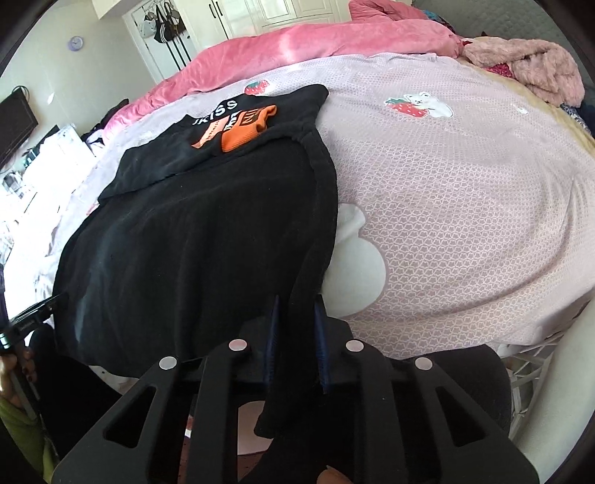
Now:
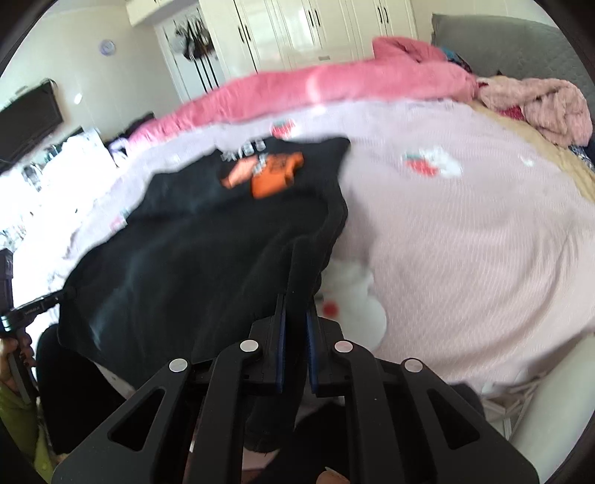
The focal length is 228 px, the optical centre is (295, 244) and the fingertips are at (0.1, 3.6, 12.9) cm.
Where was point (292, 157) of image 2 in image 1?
[264, 107]
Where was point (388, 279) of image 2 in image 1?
[383, 218]
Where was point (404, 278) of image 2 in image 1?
[402, 217]
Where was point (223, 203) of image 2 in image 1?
[192, 163]
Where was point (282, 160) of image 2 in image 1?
[253, 112]
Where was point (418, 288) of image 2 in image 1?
[420, 228]
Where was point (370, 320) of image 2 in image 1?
[365, 268]
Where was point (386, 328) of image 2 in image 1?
[386, 277]
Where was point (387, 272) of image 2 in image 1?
[381, 211]
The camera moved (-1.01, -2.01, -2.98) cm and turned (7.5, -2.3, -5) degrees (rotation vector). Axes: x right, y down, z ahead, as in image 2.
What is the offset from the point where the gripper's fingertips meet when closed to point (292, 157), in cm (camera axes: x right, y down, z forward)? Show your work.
Match in image 1: (264, 107)
Lens distortion: too large to triangulate
Estimated depth: about 31.0 cm
Right of the camera: about -0.5 cm
Down from the camera: about -12.5 cm
From the fingertips = (right, down, depth) - fingertips = (-0.5, -12.5, 31.0) - (0.1, 3.6, 12.9) = (-0.6, -16.1, 18.1) cm
Between the fingers? no
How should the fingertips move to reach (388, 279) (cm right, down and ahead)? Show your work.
Match in image 1: (383, 218)
Lens distortion: too large to triangulate
Estimated depth: about 16.3 cm
Right of the camera: about 7.1 cm
Down from the camera: about 2.6 cm
From the fingertips = (right, down, depth) - fingertips = (7.1, 2.6, 16.3) - (0.1, 3.6, 12.9) = (7.0, -1.0, 3.4) cm
Between the fingers? no
